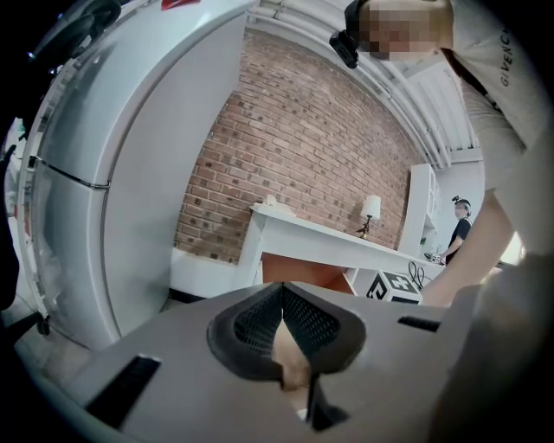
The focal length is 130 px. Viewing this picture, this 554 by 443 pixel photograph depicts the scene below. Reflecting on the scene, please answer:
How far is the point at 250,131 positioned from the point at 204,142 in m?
0.29

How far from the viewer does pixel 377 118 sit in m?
1.04

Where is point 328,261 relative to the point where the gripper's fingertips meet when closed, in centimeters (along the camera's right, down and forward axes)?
(12.2, 5.8, 21.5)

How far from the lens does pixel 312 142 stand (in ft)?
2.79

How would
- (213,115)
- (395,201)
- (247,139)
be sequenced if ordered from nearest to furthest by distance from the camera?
1. (213,115)
2. (247,139)
3. (395,201)

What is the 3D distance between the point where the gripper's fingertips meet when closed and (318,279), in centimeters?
33.2

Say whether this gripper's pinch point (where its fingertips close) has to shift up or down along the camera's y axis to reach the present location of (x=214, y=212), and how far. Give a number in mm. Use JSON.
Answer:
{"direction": "up", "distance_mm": 96}

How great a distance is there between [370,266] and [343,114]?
1234 mm

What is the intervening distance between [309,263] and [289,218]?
0.18 meters

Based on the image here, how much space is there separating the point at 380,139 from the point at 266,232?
1.63 meters

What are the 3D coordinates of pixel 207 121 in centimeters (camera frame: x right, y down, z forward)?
(-36.6, -50.1, 52.3)

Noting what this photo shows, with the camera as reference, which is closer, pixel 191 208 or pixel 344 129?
pixel 191 208

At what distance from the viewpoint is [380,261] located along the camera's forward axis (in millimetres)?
382

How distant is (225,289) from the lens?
0.76 meters

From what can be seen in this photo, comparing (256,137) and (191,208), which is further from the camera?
(256,137)

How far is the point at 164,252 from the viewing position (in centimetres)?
51.5

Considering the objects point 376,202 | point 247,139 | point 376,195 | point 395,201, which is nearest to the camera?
point 247,139

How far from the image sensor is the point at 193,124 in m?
0.41

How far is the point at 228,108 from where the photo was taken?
2.172 feet

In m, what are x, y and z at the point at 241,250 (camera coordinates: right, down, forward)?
(-0.239, 0.195, 0.790)

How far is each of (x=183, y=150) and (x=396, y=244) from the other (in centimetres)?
214.1

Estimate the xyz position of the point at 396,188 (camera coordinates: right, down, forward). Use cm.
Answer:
(135.7, -36.6, 119.8)

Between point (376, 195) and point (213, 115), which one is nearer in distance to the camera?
point (213, 115)

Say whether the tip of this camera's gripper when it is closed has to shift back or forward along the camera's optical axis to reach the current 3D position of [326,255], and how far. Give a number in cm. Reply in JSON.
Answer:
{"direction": "forward", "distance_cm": 20.8}

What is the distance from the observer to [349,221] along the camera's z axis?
1.02 metres

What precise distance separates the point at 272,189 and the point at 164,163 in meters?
0.58

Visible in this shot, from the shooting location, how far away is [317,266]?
0.35 metres
